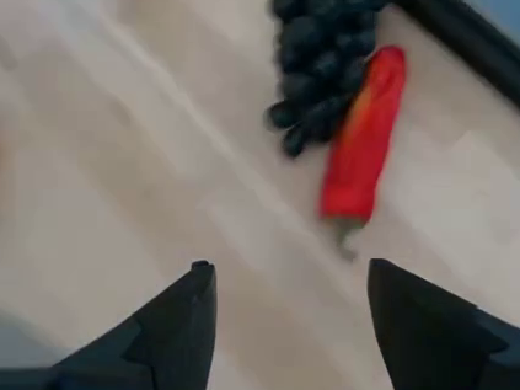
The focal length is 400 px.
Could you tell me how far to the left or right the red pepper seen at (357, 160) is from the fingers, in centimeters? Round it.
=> Right by 5 centimeters.
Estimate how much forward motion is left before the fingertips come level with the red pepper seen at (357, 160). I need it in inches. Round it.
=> 5 inches.
